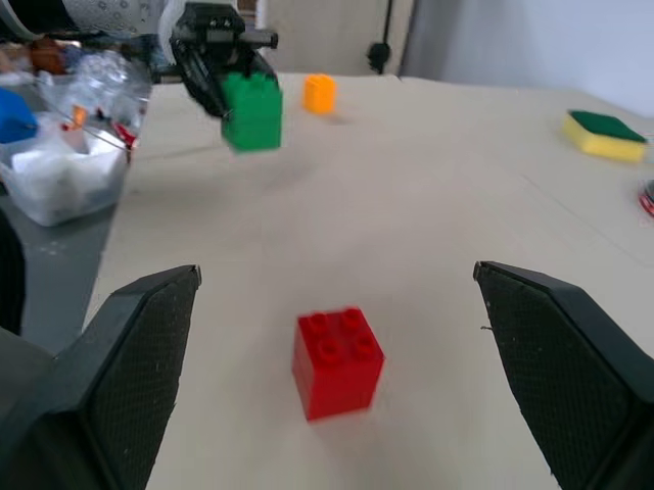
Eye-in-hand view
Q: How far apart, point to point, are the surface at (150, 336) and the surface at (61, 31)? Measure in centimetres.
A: 36.4 cm
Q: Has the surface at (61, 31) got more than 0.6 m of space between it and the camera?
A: no
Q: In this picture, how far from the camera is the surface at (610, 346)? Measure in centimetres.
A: 6.2 cm
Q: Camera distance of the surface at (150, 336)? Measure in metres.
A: 0.073 m
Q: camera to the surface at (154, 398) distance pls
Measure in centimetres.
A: 7.3 cm
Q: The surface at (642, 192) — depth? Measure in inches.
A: 16.7 in
